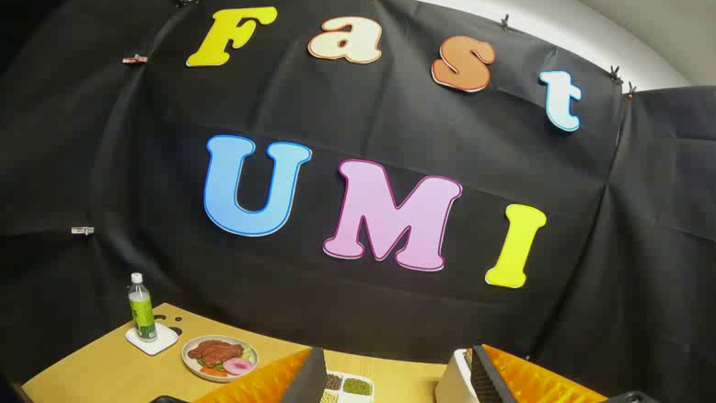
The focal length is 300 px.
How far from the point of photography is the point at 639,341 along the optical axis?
1.739 feet

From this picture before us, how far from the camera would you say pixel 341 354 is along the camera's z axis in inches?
31.20

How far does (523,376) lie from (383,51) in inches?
38.24

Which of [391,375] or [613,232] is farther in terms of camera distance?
[613,232]

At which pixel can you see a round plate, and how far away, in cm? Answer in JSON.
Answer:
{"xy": [218, 357], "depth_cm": 61.3}

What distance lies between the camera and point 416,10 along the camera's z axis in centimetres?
82.5

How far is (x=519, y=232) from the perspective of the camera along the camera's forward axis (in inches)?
32.54

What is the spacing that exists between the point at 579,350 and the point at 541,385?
3.519 ft

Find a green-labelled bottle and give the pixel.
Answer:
[142, 309]

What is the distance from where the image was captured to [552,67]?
2.656ft

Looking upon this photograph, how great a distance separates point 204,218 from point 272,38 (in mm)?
708

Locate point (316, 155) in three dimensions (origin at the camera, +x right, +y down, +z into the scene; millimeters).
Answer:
(-122, -150, 852)

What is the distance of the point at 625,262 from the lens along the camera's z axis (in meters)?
0.695

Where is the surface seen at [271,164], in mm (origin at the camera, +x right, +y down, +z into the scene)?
(-257, -128, 858)

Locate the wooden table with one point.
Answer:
(111, 389)

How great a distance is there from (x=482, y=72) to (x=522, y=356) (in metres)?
1.143

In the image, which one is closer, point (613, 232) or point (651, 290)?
point (651, 290)

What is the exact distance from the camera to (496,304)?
83.3cm

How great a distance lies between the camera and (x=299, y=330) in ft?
2.835
